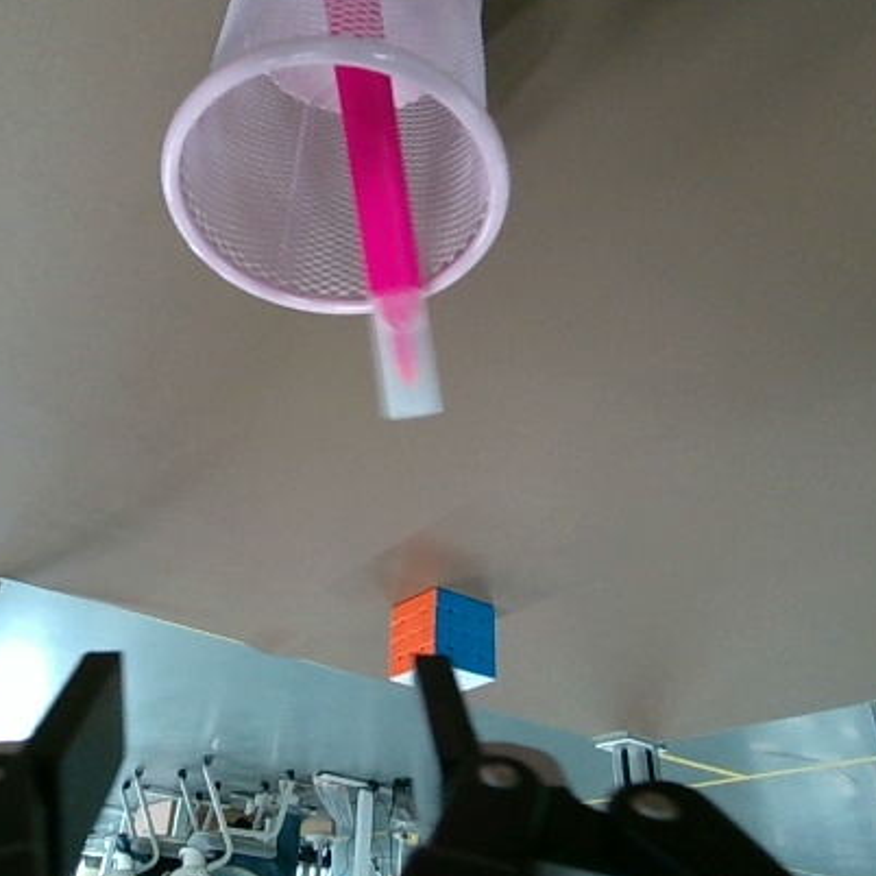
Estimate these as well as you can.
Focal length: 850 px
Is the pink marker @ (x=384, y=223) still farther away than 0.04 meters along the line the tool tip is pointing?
yes
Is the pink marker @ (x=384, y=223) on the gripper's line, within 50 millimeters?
no
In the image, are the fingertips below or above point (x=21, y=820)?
above
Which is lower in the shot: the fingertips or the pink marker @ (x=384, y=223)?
the fingertips
